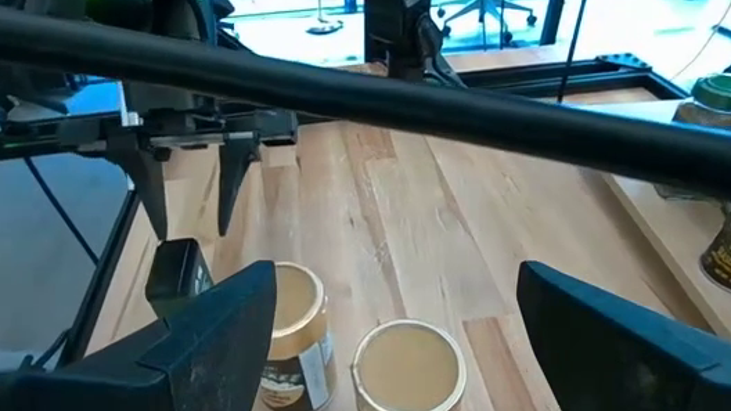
In gripper coordinates, the offset from the fingertips to the green-lidded spice jar @ (726, 94) is 29 cm to the right, 1 cm up and 27 cm forward.
